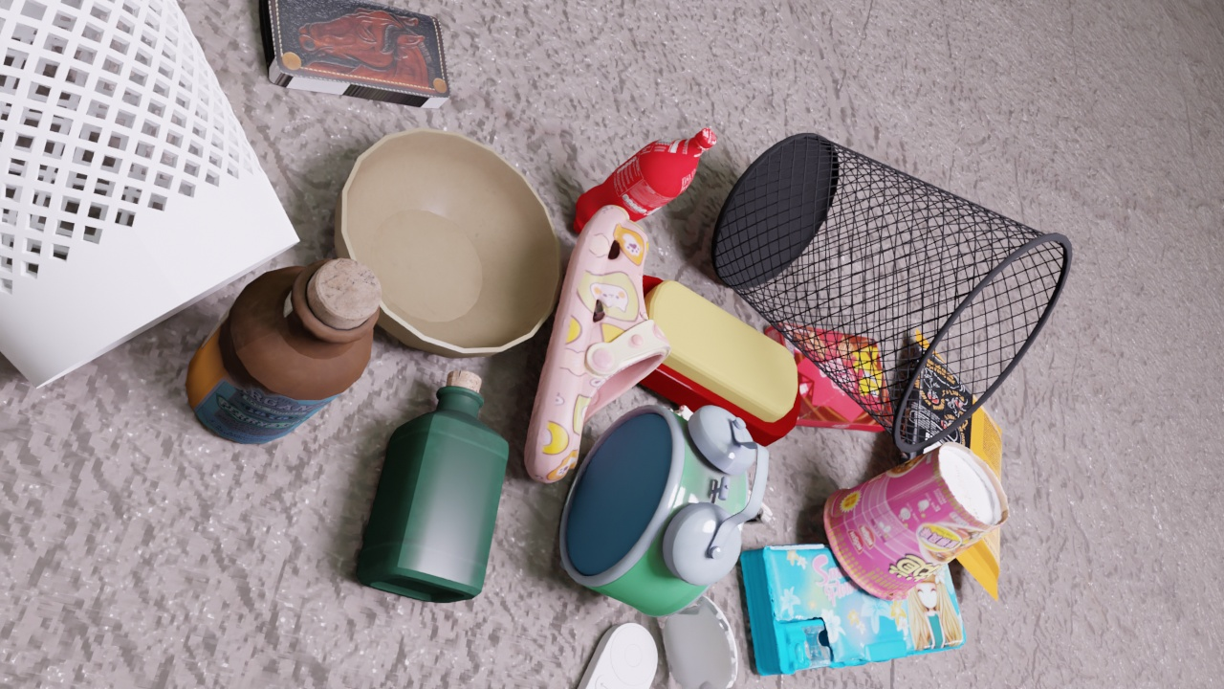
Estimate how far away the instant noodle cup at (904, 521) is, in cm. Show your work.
Endpoints: (841, 568), (985, 462)
True size ≈ 13.8 cm
Size in the image = √((985 - 841)² + (568 - 462)²) = 179 px
Focal length ≈ 880 px
Depth = focal length × true size / size in the image = 880 × 13.8 / 179 = 67.8 cm
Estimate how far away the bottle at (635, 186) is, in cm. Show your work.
Endpoints: (575, 232), (710, 129)
True size ≈ 12.3 cm
Size in the image = √((710 - 575)² + (232 - 129)²) = 170 px
Depth = focal length × true size / size in the image = 880 × 12.3 / 170 = 63.7 cm
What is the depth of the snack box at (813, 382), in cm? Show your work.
Endpoints: (763, 328), (877, 432)
True size ≈ 13.8 cm
Size in the image = √((877 - 763)² + (432 - 328)²) = 154 px
Depth = focal length × true size / size in the image = 880 × 13.8 / 154 = 78.9 cm
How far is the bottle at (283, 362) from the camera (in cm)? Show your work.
Endpoints: (195, 415), (376, 277)
True size ≈ 11.2 cm
Size in the image = √((376 - 195)² + (415 - 277)²) = 228 px
Depth = focal length × true size / size in the image = 880 × 11.2 / 228 = 43.2 cm
